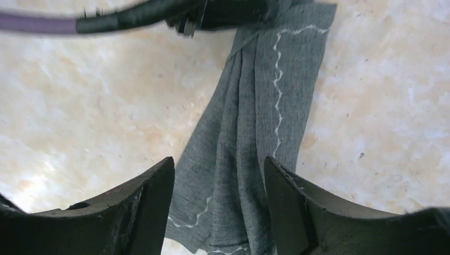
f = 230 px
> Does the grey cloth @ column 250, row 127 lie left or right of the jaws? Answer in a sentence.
Horizontally, the grey cloth @ column 250, row 127 is offset from the gripper to the right.
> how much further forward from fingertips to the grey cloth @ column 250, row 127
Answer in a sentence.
In the pointing direction, the distance still to close between the jaws and the grey cloth @ column 250, row 127 is 0.055 m.
